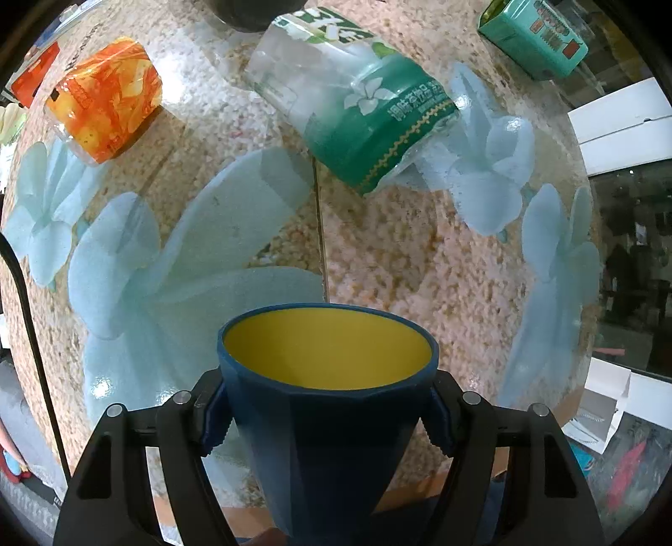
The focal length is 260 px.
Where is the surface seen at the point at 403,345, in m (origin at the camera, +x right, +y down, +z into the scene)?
(0.029, 0.027, 0.099)

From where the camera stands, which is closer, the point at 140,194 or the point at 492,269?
the point at 140,194

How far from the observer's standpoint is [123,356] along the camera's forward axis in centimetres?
11.3

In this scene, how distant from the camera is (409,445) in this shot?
0.143 metres

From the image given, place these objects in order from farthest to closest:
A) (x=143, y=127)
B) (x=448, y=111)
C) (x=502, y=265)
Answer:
1. (x=502, y=265)
2. (x=143, y=127)
3. (x=448, y=111)

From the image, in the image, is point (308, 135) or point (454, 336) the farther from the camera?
point (454, 336)

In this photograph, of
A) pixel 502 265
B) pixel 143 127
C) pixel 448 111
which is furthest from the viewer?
pixel 502 265

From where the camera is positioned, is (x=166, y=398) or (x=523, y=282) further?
(x=523, y=282)

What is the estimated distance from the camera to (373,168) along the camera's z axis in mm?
82

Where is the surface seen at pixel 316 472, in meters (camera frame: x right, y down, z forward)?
(-0.005, 0.061, 0.064)

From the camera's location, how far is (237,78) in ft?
0.375

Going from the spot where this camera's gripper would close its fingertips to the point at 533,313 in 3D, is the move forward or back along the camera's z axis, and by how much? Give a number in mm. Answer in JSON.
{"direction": "forward", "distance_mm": 24}

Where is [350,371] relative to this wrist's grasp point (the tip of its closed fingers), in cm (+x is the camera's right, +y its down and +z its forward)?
(0.9, 0.8, -1.6)

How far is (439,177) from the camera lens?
136mm

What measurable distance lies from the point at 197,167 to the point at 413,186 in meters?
0.120

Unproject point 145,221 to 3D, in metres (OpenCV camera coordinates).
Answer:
(-0.102, -0.032, 0.112)

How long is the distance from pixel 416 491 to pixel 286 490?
14.7 cm

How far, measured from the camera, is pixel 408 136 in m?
0.071

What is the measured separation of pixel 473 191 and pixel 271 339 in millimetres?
146

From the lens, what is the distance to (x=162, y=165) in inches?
4.40

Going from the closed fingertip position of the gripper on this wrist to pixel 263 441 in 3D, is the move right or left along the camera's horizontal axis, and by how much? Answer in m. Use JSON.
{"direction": "left", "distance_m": 0.020}

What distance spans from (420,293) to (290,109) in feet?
0.368

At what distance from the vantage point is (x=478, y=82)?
14.0 centimetres

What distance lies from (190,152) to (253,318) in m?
0.098

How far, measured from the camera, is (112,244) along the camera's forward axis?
0.109 m

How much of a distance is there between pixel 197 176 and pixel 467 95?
7.69 inches

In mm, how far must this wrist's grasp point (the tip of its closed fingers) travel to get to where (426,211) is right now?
91
